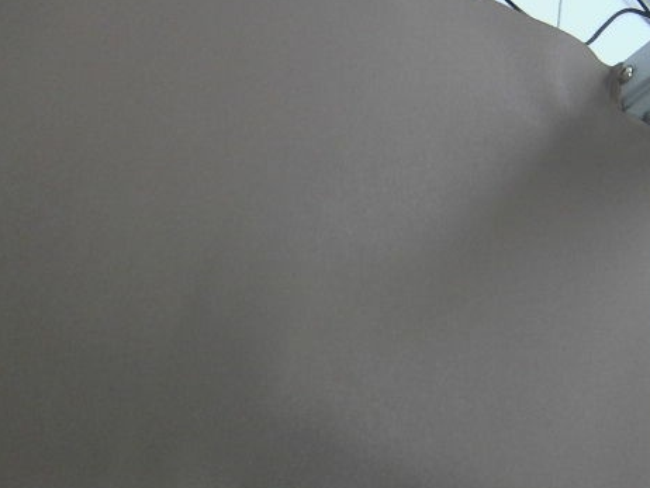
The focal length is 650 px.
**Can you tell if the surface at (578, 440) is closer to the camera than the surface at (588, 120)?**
yes

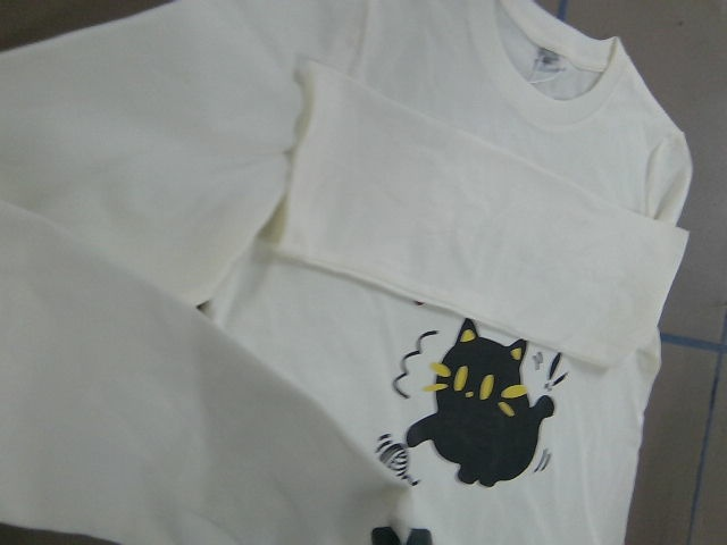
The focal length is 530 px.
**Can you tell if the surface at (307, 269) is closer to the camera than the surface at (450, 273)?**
yes

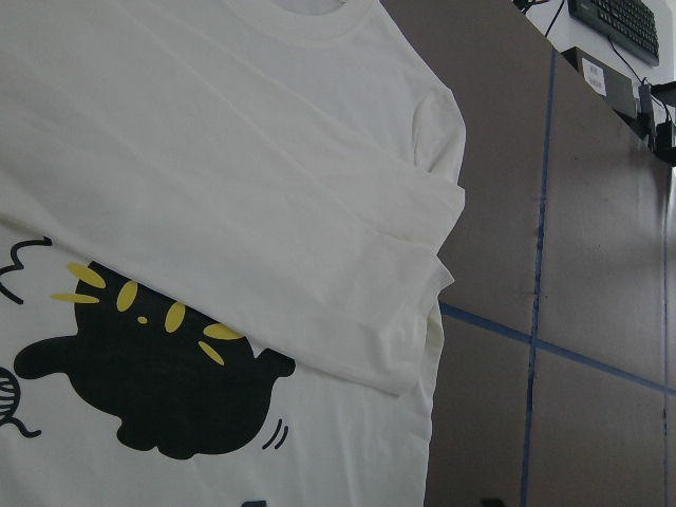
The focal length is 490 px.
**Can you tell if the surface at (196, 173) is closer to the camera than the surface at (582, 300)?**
yes

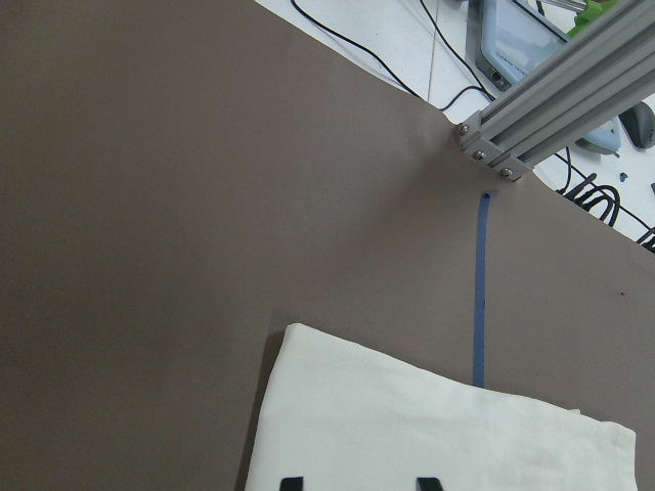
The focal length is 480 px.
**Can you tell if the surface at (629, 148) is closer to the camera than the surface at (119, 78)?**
no

